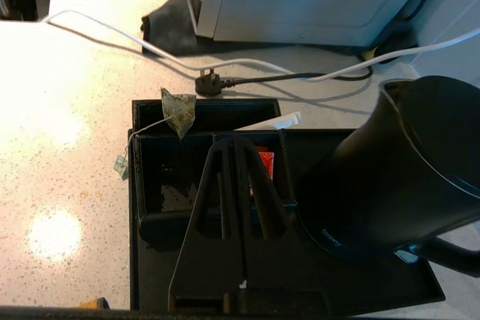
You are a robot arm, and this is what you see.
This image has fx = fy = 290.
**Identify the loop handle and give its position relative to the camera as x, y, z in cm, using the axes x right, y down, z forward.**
25.2, 10.2, 29.6

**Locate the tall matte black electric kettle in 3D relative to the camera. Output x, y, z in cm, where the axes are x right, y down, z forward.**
15.2, 1.2, 22.2

